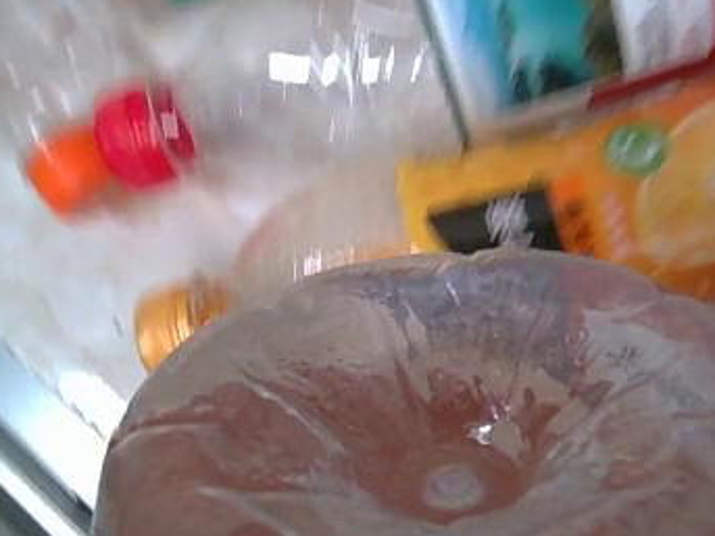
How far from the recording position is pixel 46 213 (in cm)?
29.4

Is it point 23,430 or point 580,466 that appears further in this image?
point 23,430

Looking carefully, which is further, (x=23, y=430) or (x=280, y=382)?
(x=23, y=430)

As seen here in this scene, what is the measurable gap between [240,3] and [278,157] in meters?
0.06

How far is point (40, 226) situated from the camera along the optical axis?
293mm

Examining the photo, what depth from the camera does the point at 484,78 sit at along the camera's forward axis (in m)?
0.21

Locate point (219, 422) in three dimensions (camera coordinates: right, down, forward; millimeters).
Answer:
(-11, 13, 70)

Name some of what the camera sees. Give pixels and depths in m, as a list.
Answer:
- brown-labelled bottle [451,470]: 0.068 m

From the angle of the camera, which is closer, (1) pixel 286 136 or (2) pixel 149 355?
(2) pixel 149 355

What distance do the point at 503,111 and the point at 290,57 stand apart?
94 mm

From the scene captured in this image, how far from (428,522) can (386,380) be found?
1.6 centimetres

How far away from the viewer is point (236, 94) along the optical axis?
284mm

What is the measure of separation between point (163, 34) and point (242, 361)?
0.787ft

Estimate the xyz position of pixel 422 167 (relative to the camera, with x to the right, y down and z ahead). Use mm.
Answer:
(17, -25, 208)

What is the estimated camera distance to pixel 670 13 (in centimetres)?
20.0

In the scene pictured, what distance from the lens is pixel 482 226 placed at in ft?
0.65

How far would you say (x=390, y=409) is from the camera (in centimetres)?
7.3

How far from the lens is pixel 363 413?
0.239 feet
